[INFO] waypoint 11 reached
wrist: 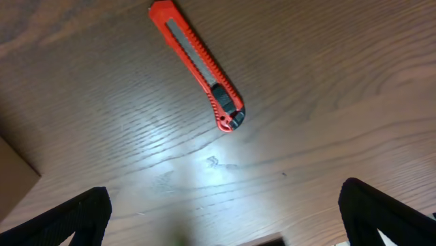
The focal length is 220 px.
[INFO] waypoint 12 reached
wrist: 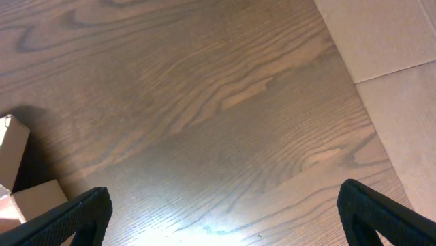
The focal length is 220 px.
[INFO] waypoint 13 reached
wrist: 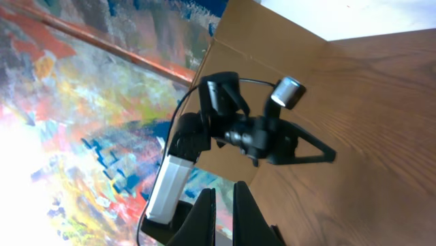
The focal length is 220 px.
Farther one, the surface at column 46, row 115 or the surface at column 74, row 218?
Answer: The surface at column 74, row 218
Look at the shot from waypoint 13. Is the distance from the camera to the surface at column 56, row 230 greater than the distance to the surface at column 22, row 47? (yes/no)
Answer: Yes
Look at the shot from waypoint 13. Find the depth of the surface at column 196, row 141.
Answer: 38.6 centimetres
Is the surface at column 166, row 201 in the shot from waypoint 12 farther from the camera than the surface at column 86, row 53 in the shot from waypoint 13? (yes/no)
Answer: No
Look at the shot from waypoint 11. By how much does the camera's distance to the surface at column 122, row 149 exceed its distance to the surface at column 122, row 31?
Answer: 5.5 centimetres
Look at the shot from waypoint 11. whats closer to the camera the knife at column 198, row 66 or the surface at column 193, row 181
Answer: The knife at column 198, row 66
